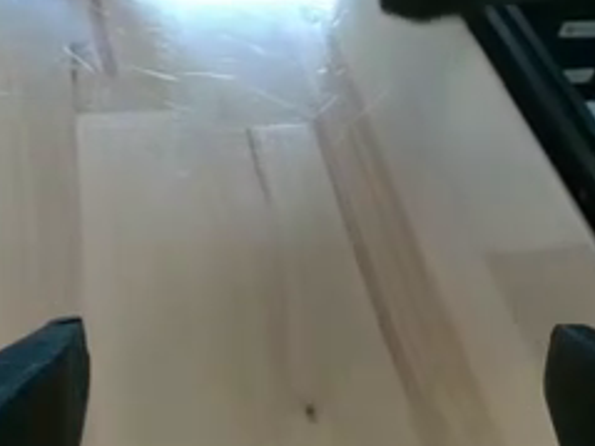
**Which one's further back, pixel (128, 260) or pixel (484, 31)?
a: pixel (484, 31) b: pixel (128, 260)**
a: pixel (484, 31)

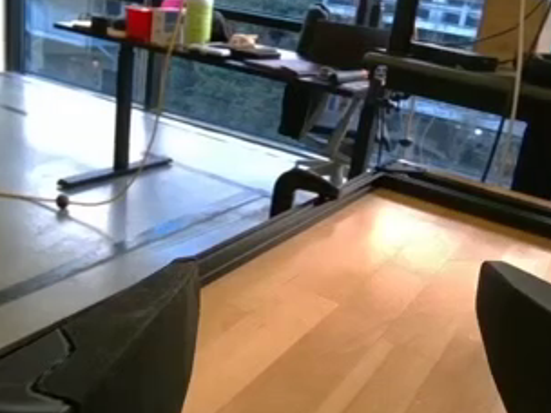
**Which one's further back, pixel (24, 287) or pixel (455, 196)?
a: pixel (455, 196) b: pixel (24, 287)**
b: pixel (24, 287)

